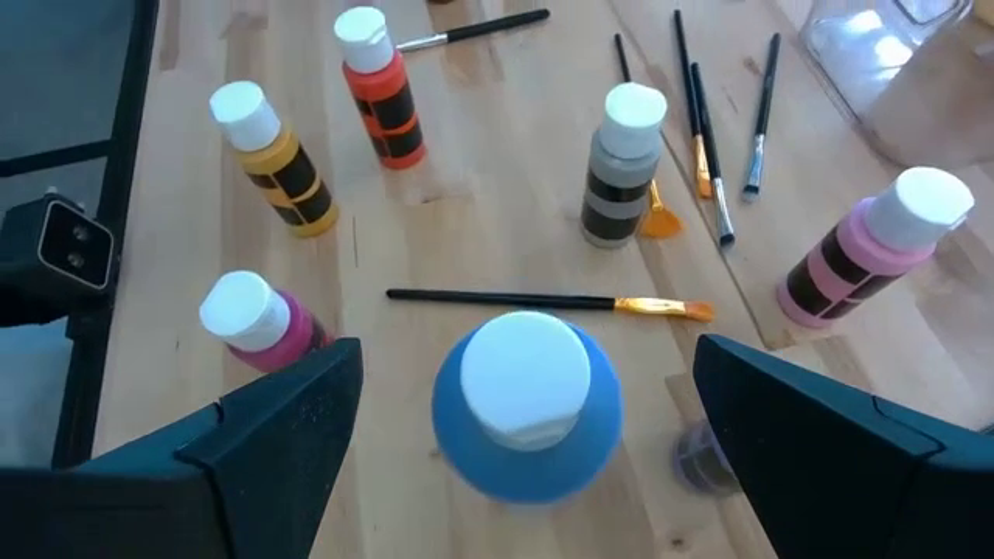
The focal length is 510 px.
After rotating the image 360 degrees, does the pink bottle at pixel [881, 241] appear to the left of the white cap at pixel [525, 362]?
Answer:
no
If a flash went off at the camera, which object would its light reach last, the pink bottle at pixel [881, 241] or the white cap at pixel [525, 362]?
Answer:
the pink bottle
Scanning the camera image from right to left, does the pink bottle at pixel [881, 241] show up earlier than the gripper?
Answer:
yes
